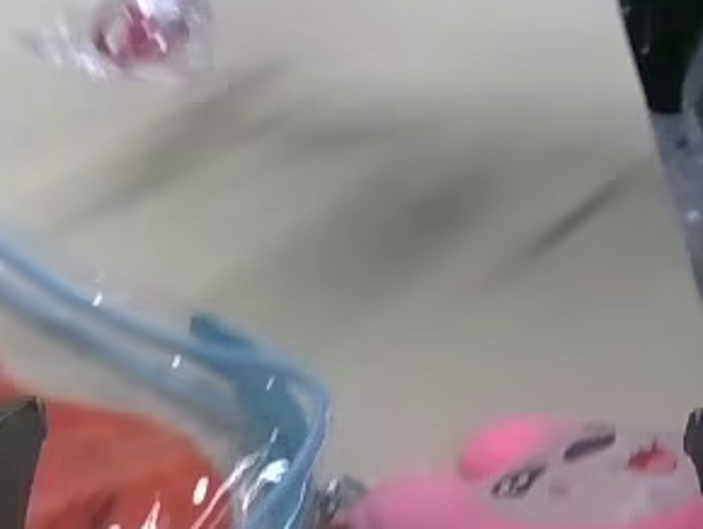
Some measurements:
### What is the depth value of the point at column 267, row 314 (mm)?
327

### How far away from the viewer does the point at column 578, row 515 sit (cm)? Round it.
20

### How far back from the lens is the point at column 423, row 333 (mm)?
331

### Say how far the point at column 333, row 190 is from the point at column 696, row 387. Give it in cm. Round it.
16

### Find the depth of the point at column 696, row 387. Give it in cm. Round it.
33

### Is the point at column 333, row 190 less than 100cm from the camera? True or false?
true

